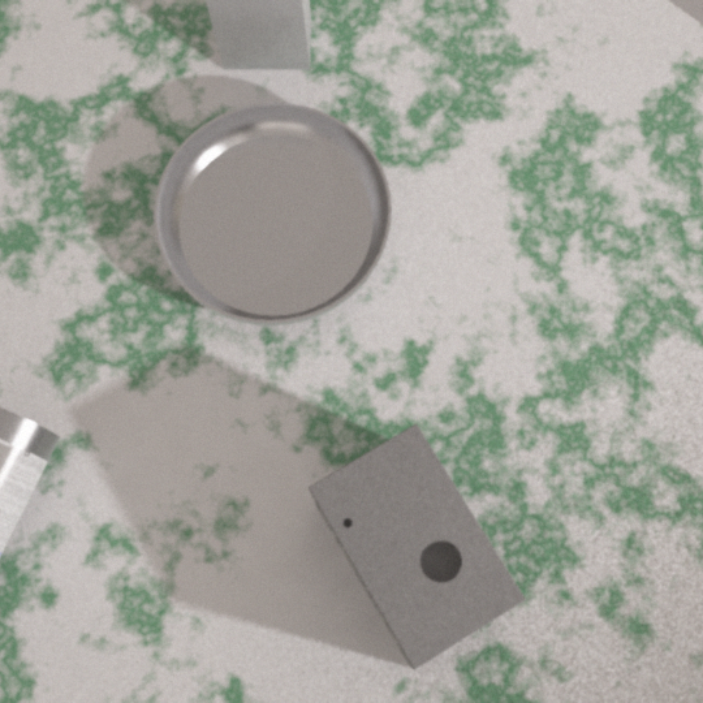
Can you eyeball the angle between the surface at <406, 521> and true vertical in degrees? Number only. 90
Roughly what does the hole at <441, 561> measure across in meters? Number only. 0.020
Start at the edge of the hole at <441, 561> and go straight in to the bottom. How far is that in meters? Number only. 0.011
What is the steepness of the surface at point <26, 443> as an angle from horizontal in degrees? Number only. 52
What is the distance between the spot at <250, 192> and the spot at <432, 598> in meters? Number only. 0.274
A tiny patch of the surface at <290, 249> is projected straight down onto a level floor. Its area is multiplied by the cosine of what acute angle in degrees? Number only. 0
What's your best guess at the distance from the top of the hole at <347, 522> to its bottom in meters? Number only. 0.004
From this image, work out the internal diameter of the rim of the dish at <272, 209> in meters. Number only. 0.135
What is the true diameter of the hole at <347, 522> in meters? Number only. 0.005
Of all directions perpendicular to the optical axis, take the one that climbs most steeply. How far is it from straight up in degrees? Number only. 74
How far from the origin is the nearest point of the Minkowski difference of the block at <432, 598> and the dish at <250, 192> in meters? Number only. 0.090
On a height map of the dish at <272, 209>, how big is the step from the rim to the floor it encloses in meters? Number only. 0.021
